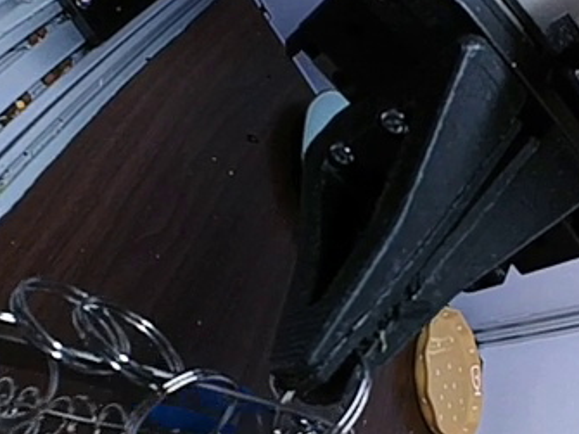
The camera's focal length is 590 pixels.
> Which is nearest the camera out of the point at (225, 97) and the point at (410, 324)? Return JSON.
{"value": "point at (410, 324)"}
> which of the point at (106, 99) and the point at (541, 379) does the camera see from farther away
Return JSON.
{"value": "point at (541, 379)"}
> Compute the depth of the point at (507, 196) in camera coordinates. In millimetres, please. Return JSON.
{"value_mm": 116}
